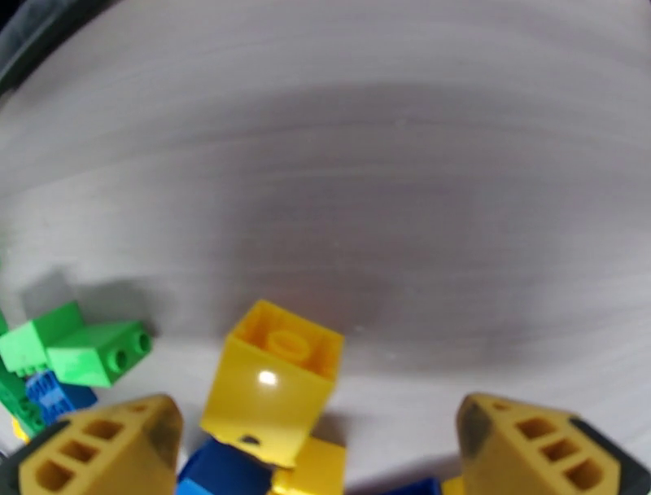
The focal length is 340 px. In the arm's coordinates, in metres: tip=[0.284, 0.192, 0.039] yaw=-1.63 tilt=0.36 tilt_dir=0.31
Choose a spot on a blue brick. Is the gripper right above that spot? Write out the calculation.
Blue brick: at (218, 470)
Going straight down, the gripper lands at: (339, 377)
Offset right in the image ≈ -0.048 m
Offset up in the image ≈ -0.044 m
Image right, in the arm's axes = (cos(yaw), sin(yaw)) = (cos(-1.63), sin(-1.63)) = (-0.059, -0.998)
Image up, in the arm's axes = (-sin(yaw), cos(yaw)) = (0.998, -0.059)
Move = offset right * image right + offset up * image up = -0.048 * (-0.059, -0.998) + (-0.044) * (0.998, -0.059) = (-0.041, 0.051) m
Target = tip + move = (0.284, 0.192) + (-0.041, 0.051) = (0.243, 0.243) m
Distance to move = sqrt((-0.041)^2 + 0.051^2) = 0.065 m
Lined up (within 0.02 m)? 0.065 >= 0.02, so no
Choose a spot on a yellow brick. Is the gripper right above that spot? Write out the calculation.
Yellow brick: at (279, 365)
Going straight down, the gripper lands at: (339, 377)
Offset right in the image ≈ -0.013 m
Offset up in the image ≈ 0.020 m
Image right, in the arm's axes = (cos(yaw), sin(yaw)) = (cos(-1.63), sin(-1.63)) = (-0.059, -0.998)
Image up, in the arm's axes = (-sin(yaw), cos(yaw)) = (0.998, -0.059)
Move = offset right * image right + offset up * image up = -0.013 * (-0.059, -0.998) + 0.020 * (0.998, -0.059) = (0.021, 0.012) m
Target = tip + move = (0.284, 0.192) + (0.021, 0.012) = (0.305, 0.204) m
Distance to move = sqrt(0.021^2 + 0.012^2) = 0.024 m
Lined up (within 0.02 m)? 0.024 >= 0.02, so no
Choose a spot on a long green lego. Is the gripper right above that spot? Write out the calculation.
Long green lego: at (93, 357)
Going straight down, the gripper lands at: (339, 377)
Offset right in the image ≈ -0.083 m
Offset up in the image ≈ 0.012 m
Image right, in the arm's axes = (cos(yaw), sin(yaw)) = (cos(-1.63), sin(-1.63)) = (-0.059, -0.998)
Image up, in the arm's axes = (-sin(yaw), cos(yaw)) = (0.998, -0.059)
Move = offset right * image right + offset up * image up = -0.083 * (-0.059, -0.998) + 0.012 * (0.998, -0.059) = (0.017, 0.082) m
Target = tip + move = (0.284, 0.192) + (0.017, 0.082) = (0.301, 0.274) m
Distance to move = sqrt(0.017^2 + 0.082^2) = 0.084 m
Lined up (within 0.02 m)? 0.084 >= 0.02, so no
